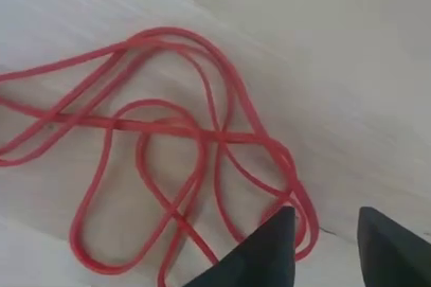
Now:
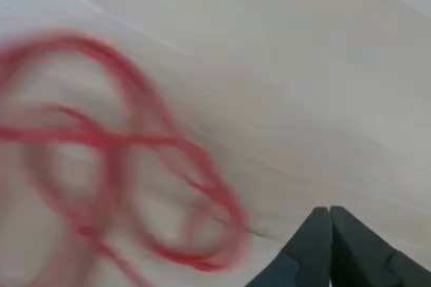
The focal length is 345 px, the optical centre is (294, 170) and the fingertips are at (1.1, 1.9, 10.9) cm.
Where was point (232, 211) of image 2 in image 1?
[305, 207]
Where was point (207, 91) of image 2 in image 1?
[293, 93]
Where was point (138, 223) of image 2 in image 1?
[223, 214]
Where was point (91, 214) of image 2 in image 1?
[182, 202]
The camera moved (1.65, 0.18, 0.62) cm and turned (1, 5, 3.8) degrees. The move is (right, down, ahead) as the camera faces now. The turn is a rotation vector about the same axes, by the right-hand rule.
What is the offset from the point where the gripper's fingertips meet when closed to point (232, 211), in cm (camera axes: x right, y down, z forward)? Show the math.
Same point in image 1: (305, 207)
Lens distortion: small
With the camera's turn undone = (305, 207) rotated by (-1, -5, -3.8) degrees = (278, 213)
Parallax in x = 278 − 232 = 46 px
Pixels from centre = 278 − 294 = -16 px
Depth = (focal length × move right − pixels from centre × move ahead) / parallax = (345 × 1.65 − (-16) × 0.62) / 46 = (569.25 − (-9.92)) / 46 = 579.17 / 46 = 12.6 cm
Right of the camera = (x − centre x) × depth / focal length = (232 − 294) × 12.6 / 345 = -2.3 cm
Down from the camera = (y − centre y) × depth / focal length = (211 − 170) × 12.6 / 345 = 1.5 cm
From the fingertips = (right, down, depth) − fingertips = (-2.3, 1.5, 12.6) − (1.1, 1.9, 10.9) = (-3.4, -0.4, 1.7) cm
If I closed now, would that point be between the fingertips? no
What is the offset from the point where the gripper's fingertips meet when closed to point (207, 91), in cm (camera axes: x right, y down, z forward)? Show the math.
Same point in image 1: (293, 93)
Lens distortion: small
With the camera's turn undone = (293, 93) rotated by (-1, -5, -3.8) degrees = (258, 100)
Parallax in x = 258 − 207 = 51 px
Pixels from centre = 258 − 294 = -36 px
Depth = (focal length × move right − pixels from centre × move ahead) / parallax = (345 × 1.65 − (-36) × 0.62) / 51 = (569.25 − (-22.32)) / 51 = 591.57 / 51 = 11.6 cm
Right of the camera = (x − centre x) × depth / focal length = (207 − 294) × 11.6 / 345 = -2.9 cm
Down from the camera = (y − centre y) × depth / focal length = (91 − 170) × 11.6 / 345 = -2.7 cm
From the fingertips = (right, down, depth) − fingertips = (-2.9, -2.7, 11.6) − (1.1, 1.9, 10.9) = (-4.0, -4.6, 0.7) cm
If I closed now, would that point be between the fingertips? no
